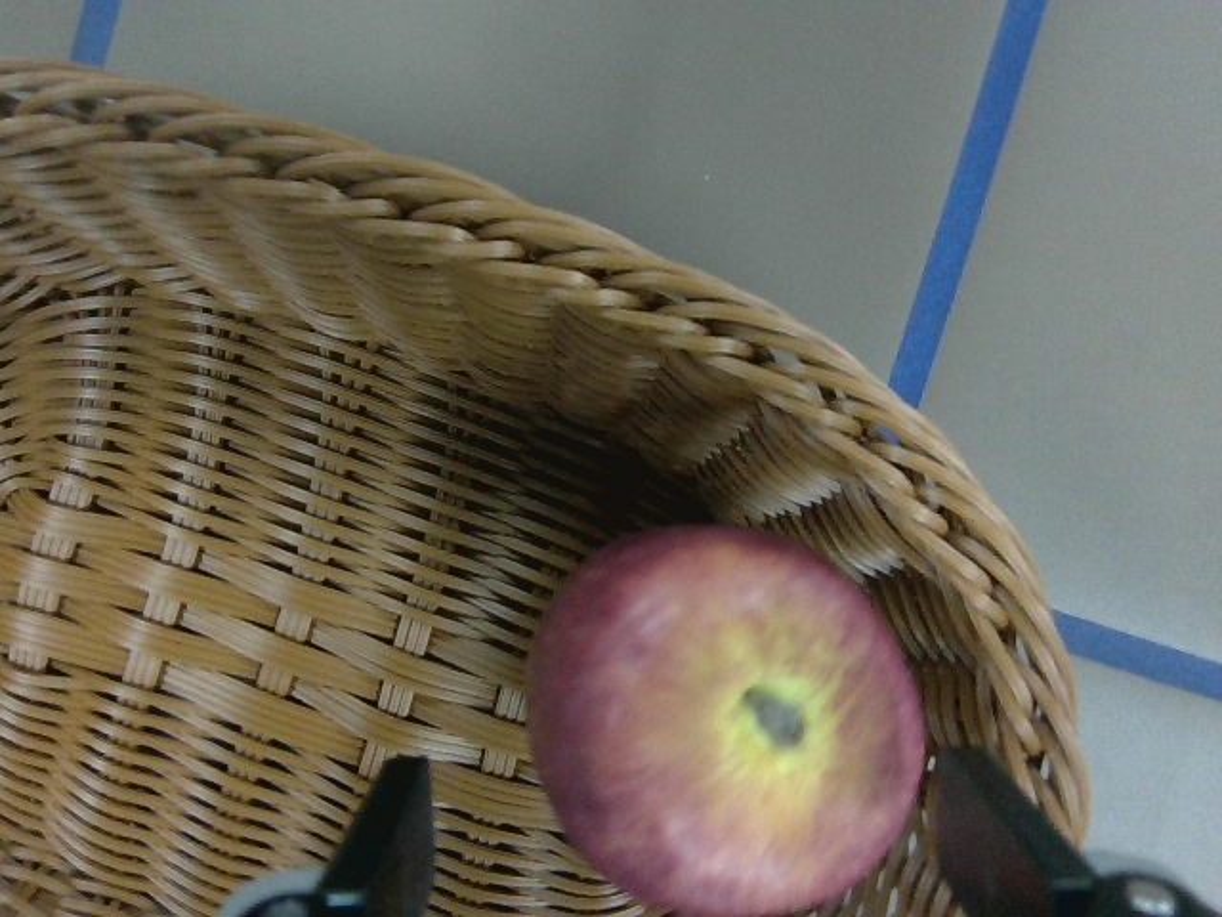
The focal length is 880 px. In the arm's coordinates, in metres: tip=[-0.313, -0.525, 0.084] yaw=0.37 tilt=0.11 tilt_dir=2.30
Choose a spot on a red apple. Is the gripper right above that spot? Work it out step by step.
Red apple: pixel (728, 717)
Where the gripper would land: (681, 774)
Error right in the image ≈ 0.009 m
Error up in the image ≈ 0.010 m
Image right, in the arm's axes = (cos(yaw), sin(yaw)) = (cos(0.37), sin(0.37)) = (0.932, 0.362)
Image up, in the arm's axes = (-sin(yaw), cos(yaw)) = (-0.362, 0.932)
Move = error right × image right + error up × image up = 0.009 × (0.932, 0.362) + 0.010 × (-0.362, 0.932) = (0.005, 0.013) m
Target = tip + move = (-0.313, -0.525) + (0.005, 0.013) = (-0.308, -0.512) m
Distance to move = √(0.005² + 0.013²) = 0.014 m
Lined up (within 0.02 m)? 0.014 < 0.02, so yes
